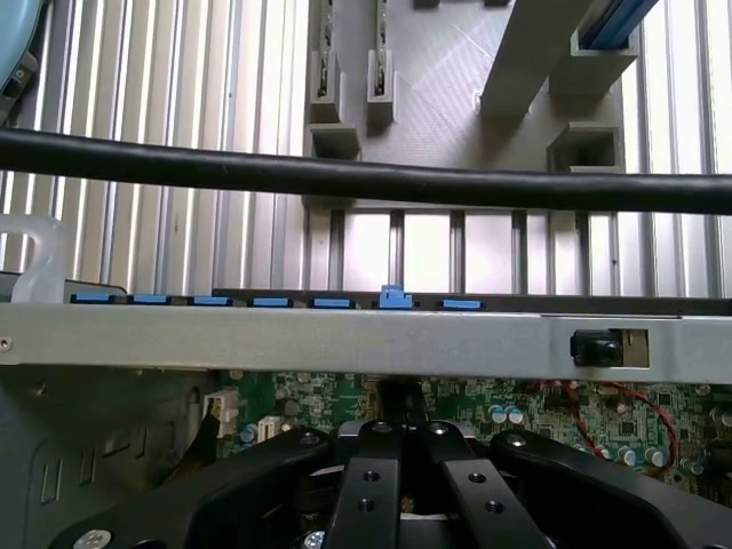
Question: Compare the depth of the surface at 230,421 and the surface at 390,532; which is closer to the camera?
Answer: the surface at 390,532

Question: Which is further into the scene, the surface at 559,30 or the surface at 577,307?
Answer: the surface at 577,307

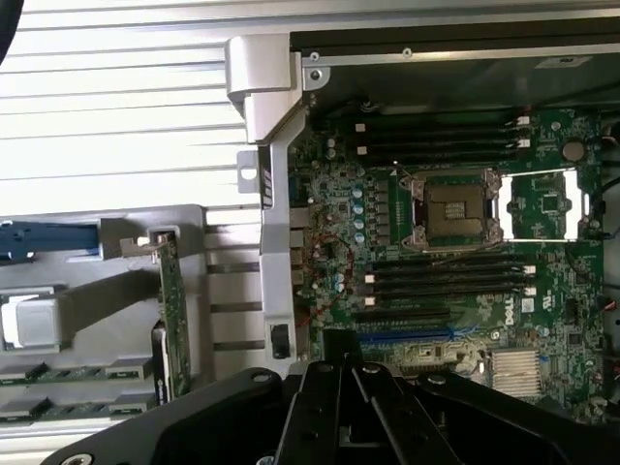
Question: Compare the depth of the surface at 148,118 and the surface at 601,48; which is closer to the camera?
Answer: the surface at 601,48

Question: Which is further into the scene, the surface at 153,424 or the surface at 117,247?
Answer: the surface at 117,247

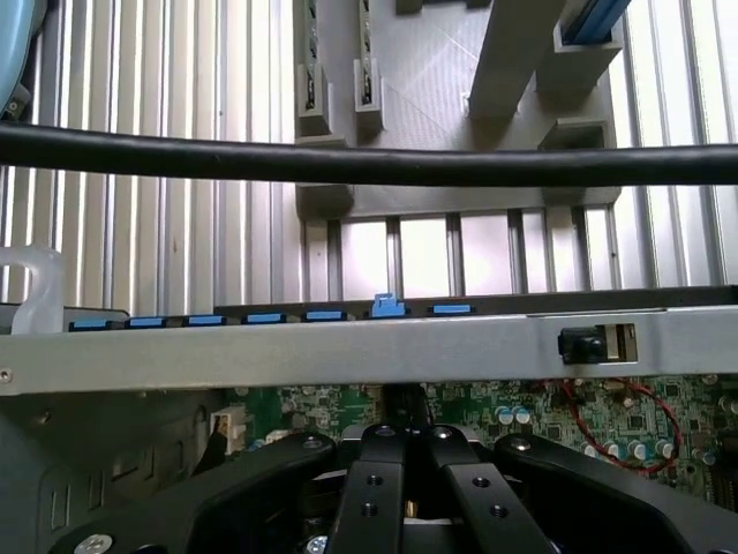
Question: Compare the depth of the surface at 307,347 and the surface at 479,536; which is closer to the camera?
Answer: the surface at 479,536

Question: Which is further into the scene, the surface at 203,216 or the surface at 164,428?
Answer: the surface at 203,216

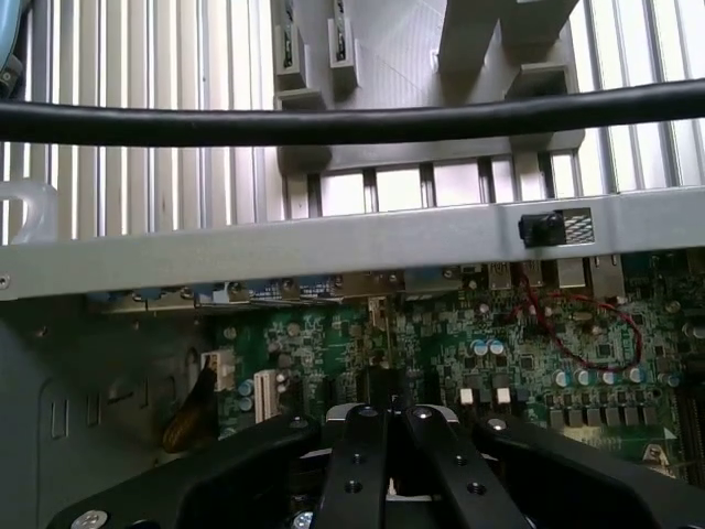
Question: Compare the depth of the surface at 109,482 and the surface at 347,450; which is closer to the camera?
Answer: the surface at 347,450

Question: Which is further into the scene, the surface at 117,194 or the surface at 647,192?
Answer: the surface at 117,194

